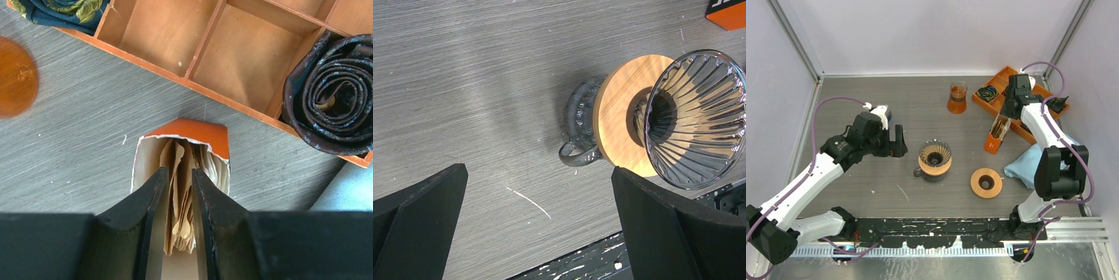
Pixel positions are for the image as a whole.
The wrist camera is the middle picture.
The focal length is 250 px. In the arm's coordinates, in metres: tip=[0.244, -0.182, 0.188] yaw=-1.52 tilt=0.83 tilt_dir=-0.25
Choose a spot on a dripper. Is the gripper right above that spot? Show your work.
Dripper: at (697, 117)
Spot straight below the gripper: (497, 144)
Offset right in the picture ≈ 0.171 m
Offset up in the picture ≈ 0.033 m
Picture right, in the arm's axes = (cos(yaw), sin(yaw)) = (cos(-1.52), sin(-1.52)) = (0.051, -0.999)
Picture up, in the arm's axes = (-sin(yaw), cos(yaw)) = (0.999, 0.051)
Move = offset right × picture right + offset up × picture up = 0.171 × (0.051, -0.999) + 0.033 × (0.999, 0.051) = (0.042, -0.169) m
Target = tip + move = (0.244, -0.182) + (0.042, -0.169) = (0.286, -0.351) m
Distance to move = √(0.042² + (-0.169)²) = 0.174 m
Lined up (within 0.02 m)? 0.174 ≥ 0.02, so no
